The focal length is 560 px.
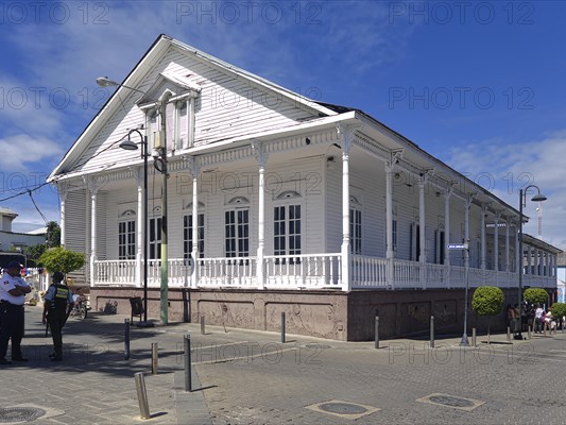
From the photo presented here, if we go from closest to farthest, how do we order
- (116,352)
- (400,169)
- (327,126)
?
(116,352) < (327,126) < (400,169)

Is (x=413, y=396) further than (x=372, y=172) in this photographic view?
No

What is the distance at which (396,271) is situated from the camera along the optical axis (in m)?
17.8

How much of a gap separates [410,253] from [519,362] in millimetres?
11372

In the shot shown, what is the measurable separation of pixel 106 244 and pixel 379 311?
46.7 feet

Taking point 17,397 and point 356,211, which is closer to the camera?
point 17,397

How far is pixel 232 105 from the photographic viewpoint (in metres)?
18.7

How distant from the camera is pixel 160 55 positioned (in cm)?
2107

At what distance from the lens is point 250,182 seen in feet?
66.9

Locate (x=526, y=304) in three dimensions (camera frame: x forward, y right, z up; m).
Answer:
(29.22, 12.60, -4.76)

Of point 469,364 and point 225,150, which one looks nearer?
point 469,364

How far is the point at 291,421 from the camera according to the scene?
6946mm

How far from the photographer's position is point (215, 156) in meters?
18.8

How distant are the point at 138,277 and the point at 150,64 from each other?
26.3 feet

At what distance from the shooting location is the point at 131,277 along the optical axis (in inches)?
815

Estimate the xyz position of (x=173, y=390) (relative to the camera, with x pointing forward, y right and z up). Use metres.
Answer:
(8.41, -1.64, -2.66)

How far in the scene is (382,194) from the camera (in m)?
22.3

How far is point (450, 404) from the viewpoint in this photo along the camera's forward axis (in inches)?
326

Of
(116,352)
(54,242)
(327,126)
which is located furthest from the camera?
(54,242)

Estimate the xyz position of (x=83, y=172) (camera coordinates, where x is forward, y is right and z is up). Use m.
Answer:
(22.43, -7.97, 1.59)

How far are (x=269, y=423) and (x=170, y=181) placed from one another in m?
16.6

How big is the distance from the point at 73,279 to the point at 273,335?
12.3 m

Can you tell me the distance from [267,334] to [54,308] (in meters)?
6.75
